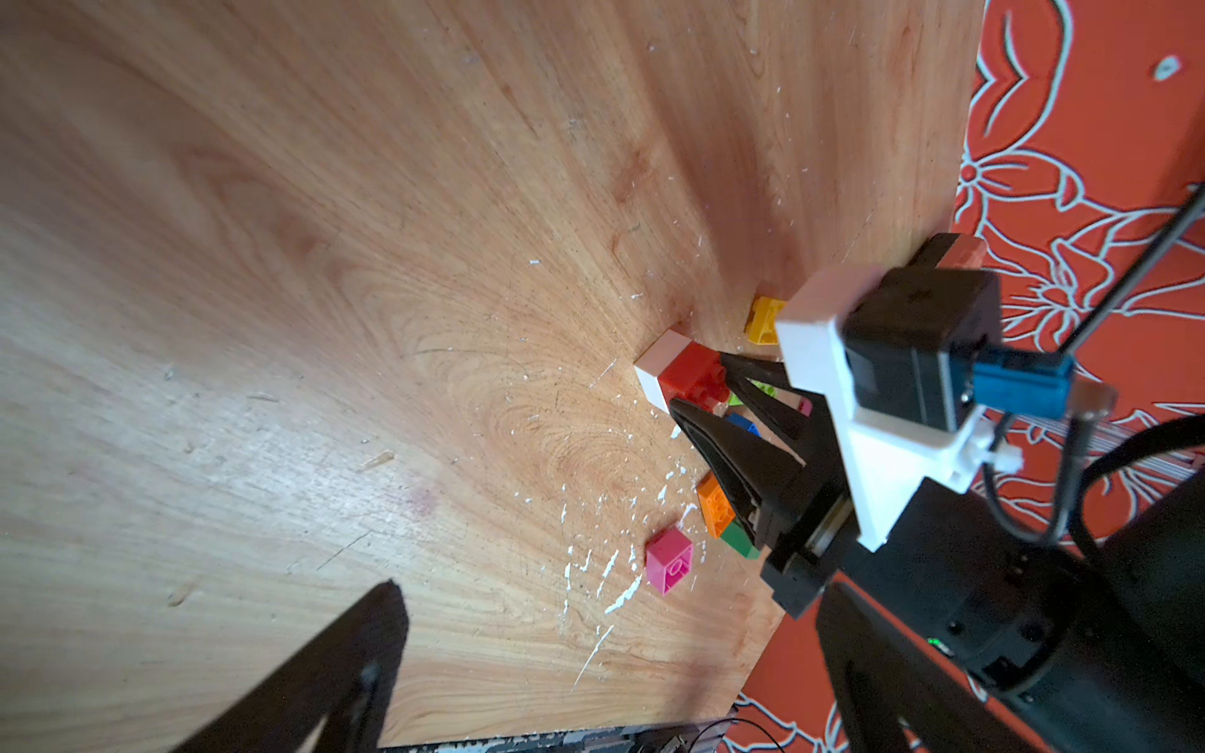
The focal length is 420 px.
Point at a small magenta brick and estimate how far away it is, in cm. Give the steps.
Position in the image: (667, 553)
Endpoints: (648, 576), (688, 539)
Size in pixels = √((688 − 648)² + (576 − 539)²) = 54 px
Actual size ≈ 4.1 cm
Depth = focal length × actual size ÷ size in pixels = 420 × 4.1 ÷ 54 = 31.9 cm
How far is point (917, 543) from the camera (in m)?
0.17
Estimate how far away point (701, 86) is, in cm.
20.7
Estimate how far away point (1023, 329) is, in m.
0.68
